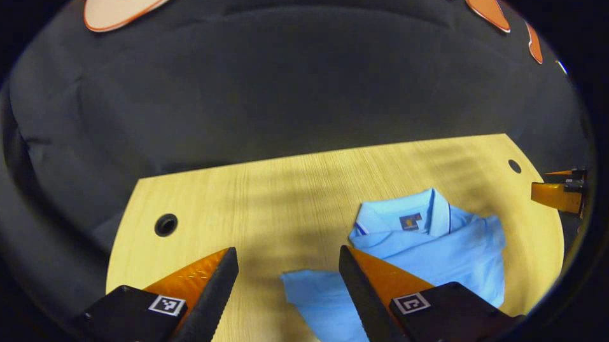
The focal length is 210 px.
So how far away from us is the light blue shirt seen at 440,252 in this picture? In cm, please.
It's about 22.4 centimeters away.

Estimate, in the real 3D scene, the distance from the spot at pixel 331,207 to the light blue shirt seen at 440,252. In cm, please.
Estimated: 19.7 centimeters.

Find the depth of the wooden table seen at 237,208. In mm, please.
It's 345 millimeters away.

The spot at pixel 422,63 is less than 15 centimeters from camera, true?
No.

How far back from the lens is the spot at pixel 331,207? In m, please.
I'd estimate 0.325 meters.

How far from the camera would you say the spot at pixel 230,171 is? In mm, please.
It's about 403 millimeters away.

